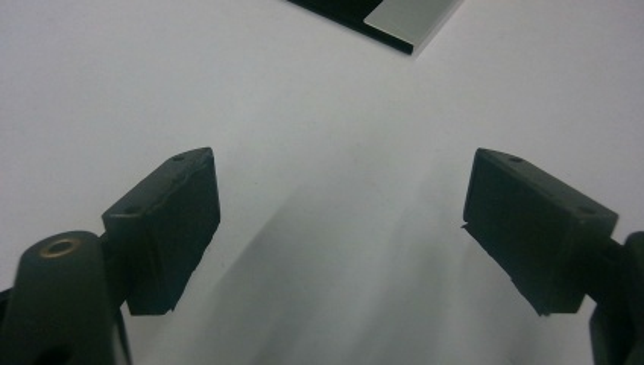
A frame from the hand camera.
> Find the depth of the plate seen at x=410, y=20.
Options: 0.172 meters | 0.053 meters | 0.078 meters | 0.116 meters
0.172 meters
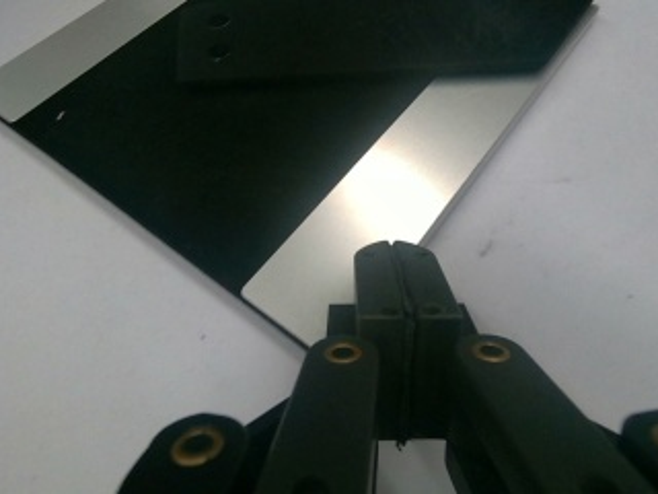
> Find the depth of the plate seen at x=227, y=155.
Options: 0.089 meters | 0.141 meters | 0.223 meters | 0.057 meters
0.141 meters
